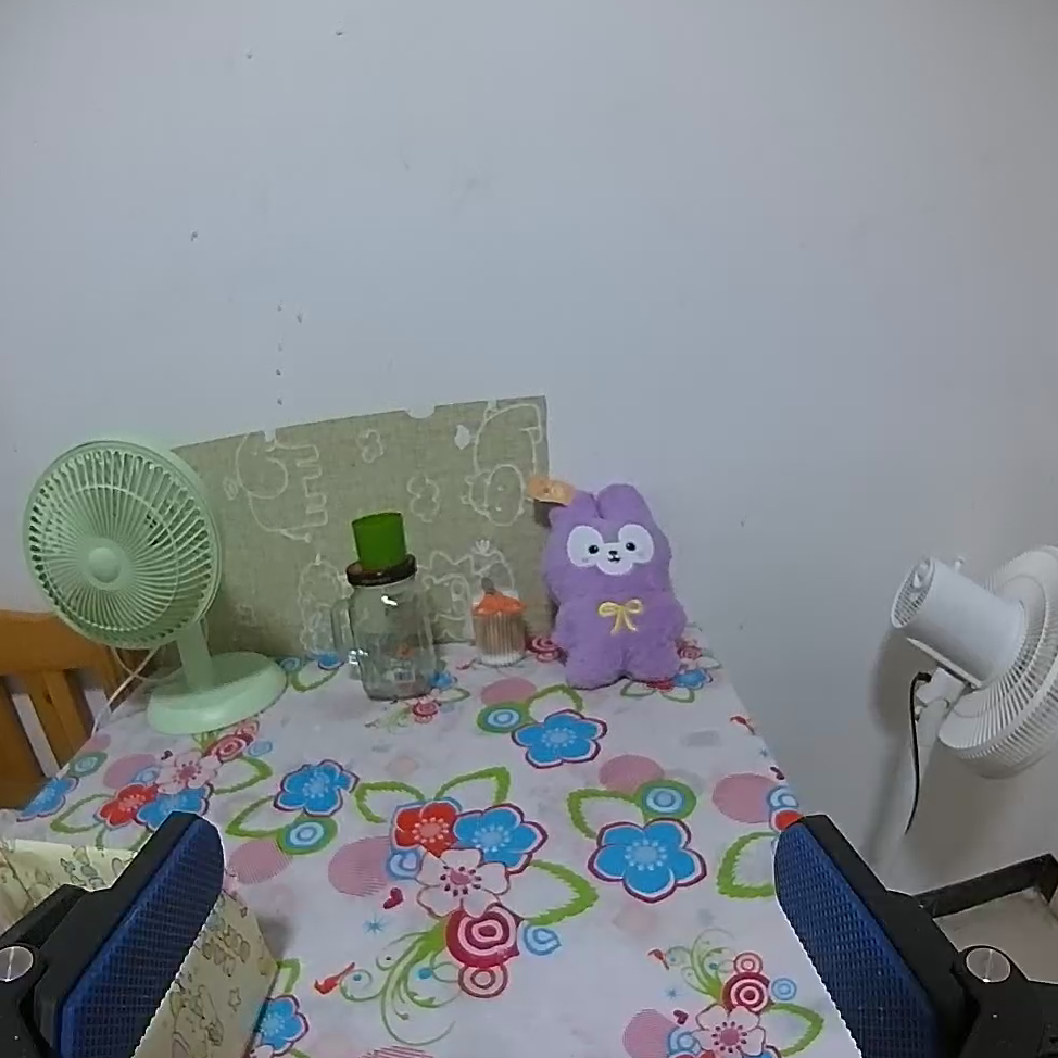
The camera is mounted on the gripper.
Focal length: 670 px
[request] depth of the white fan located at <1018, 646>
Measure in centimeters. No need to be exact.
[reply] 59
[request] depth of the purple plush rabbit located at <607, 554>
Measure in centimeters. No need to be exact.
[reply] 68
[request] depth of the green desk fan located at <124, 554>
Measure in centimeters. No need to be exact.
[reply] 54
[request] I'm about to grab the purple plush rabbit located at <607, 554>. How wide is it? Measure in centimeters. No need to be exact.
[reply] 12
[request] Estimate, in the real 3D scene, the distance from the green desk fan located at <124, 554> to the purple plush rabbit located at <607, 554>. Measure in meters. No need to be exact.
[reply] 0.48
